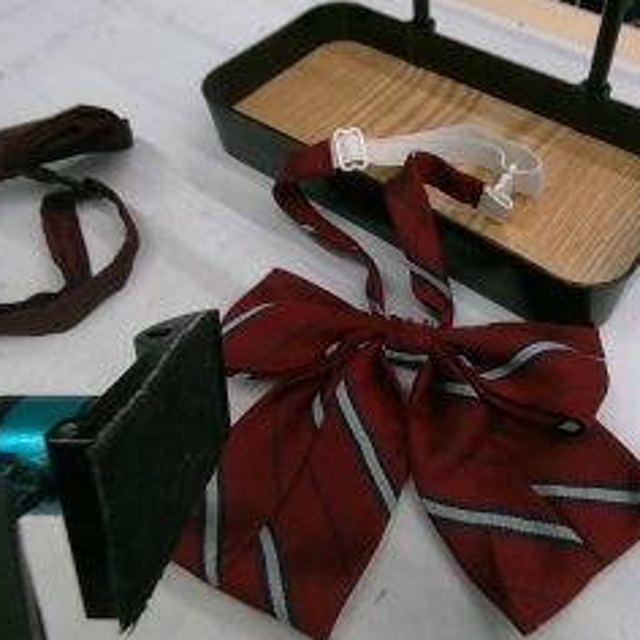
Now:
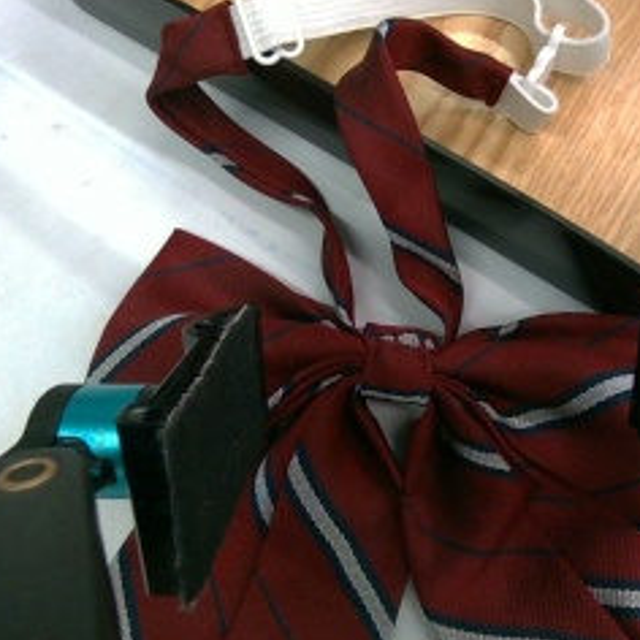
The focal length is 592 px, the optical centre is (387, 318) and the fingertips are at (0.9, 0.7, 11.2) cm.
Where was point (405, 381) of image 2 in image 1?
[414, 344]
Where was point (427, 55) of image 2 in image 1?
[438, 176]
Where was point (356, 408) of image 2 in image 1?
[382, 360]
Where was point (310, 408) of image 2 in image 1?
[353, 358]
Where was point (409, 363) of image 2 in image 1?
[417, 333]
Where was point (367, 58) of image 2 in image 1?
[404, 168]
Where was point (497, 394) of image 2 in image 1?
[472, 355]
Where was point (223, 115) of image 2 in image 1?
[312, 207]
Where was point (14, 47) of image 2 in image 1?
[185, 171]
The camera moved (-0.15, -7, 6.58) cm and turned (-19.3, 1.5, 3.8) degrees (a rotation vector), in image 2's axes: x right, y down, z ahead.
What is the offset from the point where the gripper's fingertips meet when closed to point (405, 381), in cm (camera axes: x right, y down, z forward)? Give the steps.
Same point in image 1: (414, 344)
Lens distortion: small
With the camera's turn undone = (414, 344) rotated by (19.3, -1.5, -3.8) degrees = (394, 138)
Shift in y = 138 - 381 = -243 px
Pixels from centre = 138 - 318 = -180 px
Depth = (focal length · move down - pixels from centre · move ahead) / shift = (592 · (-7) - (-180) · 6.58) / (-243) = (-4144 - (-1184.4)) / (-243) = -2959.6 / (-243) = 12.2 cm
Right of the camera = (x - centre x) · depth / focal length = (405 - 387) · 12.2 / 592 = 0.4 cm
Down from the camera = (y - centre y) · depth / focal length = (381 - 318) · 12.2 / 592 = 1.3 cm
From the fingertips = (right, down, depth) - fingertips = (0.4, 1.3, 12.2) - (0.9, 0.7, 11.2) = (-0.5, 0.6, 1.0) cm
Would closing now pinch that exact spot? maybe
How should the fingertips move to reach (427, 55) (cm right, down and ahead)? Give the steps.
Same point in image 1: (438, 176)
Lens distortion: small
With the camera's turn undone = (438, 176) rotated by (19.3, -1.5, -3.8) degrees = (411, -66)
Shift in y = -66 - 55 = -121 px
Pixels from centre = -66 - 318 = -384 px
Depth = (focal length · move down - pixels from centre · move ahead) / shift = (592 · (-7) - (-384) · 6.58) / (-121) = (-4144 - (-2526.72)) / (-121) = -1617.28 / (-121) = 13.4 cm
Right of the camera = (x - centre x) · depth / focal length = (427 - 387) · 13.4 / 592 = 0.9 cm
Down from the camera = (y - centre y) · depth / focal length = (55 - 318) · 13.4 / 592 = -6.0 cm
From the fingertips = (right, down, depth) - fingertips = (0.9, -6.0, 13.4) - (0.9, 0.7, 11.2) = (0.0, -6.7, 2.2) cm
Would closing now pinch that exact spot? no
